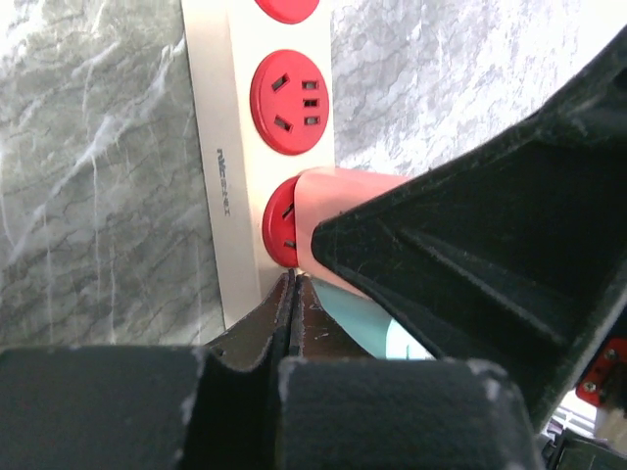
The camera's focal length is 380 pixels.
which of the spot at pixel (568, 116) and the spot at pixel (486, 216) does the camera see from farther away The spot at pixel (486, 216).
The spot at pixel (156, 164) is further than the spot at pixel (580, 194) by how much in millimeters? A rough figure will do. 69 millimeters.
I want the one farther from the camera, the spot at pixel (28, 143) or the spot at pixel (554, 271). The spot at pixel (28, 143).
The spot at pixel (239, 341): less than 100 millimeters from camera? Yes.
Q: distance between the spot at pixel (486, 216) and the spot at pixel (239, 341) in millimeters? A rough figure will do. 61 millimeters.
